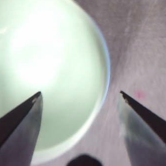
Is the arm lined up on the top green bowl @ (23,64), give or take 4 centimetres? Yes or no? No.
How far ahead of your fingertips is the top green bowl @ (23,64), counting only the way the gripper faces? A rough figure will do. Write numbers in words. Ten centimetres.
